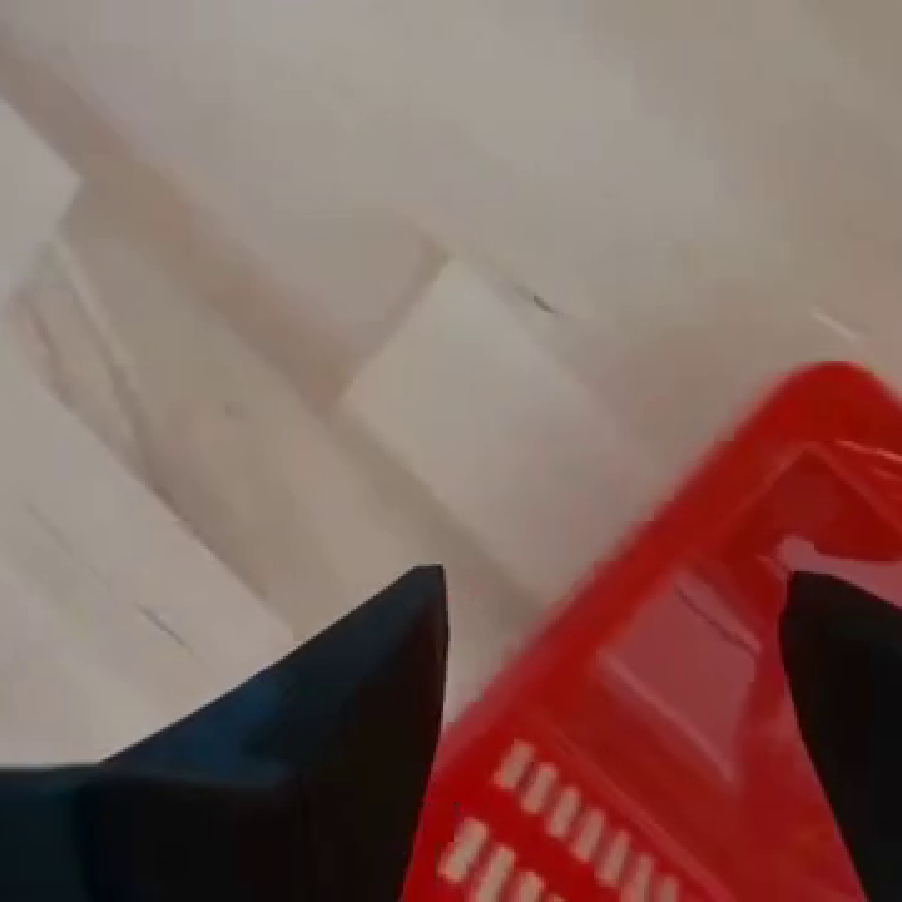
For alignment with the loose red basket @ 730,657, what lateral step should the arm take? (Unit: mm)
Right: 26 millimeters
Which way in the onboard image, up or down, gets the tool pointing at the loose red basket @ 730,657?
Down
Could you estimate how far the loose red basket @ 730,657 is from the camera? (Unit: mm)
About 164 millimeters
